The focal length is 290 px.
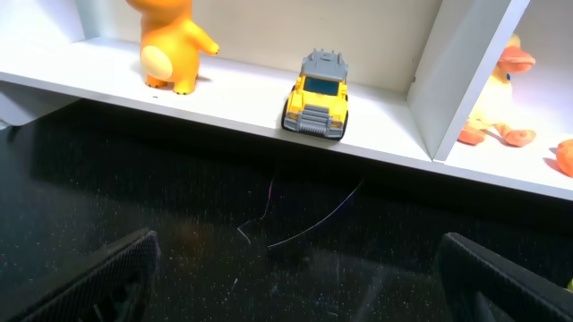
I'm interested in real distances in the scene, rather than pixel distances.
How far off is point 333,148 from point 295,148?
153 mm

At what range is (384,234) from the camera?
12.78 inches

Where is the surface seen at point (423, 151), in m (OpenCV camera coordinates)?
(0.150, -0.011, 0.303)

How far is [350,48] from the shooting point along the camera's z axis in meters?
0.426

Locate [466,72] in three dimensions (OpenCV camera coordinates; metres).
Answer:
(0.165, -0.079, 0.256)

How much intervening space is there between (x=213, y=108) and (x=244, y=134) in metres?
0.144

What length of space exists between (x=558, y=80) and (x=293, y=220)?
14.93 inches

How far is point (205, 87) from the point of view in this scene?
1.217 feet

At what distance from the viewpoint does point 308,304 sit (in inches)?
9.67

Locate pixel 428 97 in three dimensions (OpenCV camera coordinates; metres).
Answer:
(0.172, -0.075, 0.335)

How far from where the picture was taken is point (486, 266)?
0.074 metres

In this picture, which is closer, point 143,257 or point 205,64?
point 143,257

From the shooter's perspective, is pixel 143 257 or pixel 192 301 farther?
pixel 192 301

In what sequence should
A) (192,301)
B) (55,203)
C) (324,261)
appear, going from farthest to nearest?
(55,203) > (324,261) > (192,301)

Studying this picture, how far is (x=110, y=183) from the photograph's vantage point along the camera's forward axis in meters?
0.341

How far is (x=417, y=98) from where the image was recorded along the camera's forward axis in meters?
0.371

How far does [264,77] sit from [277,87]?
4.0cm

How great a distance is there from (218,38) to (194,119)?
206 millimetres

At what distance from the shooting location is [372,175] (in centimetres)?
41.7

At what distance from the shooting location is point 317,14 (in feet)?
1.347

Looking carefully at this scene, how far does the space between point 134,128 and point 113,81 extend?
0.107 m

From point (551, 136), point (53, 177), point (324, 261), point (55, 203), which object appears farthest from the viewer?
point (551, 136)

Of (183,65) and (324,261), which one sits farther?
(183,65)
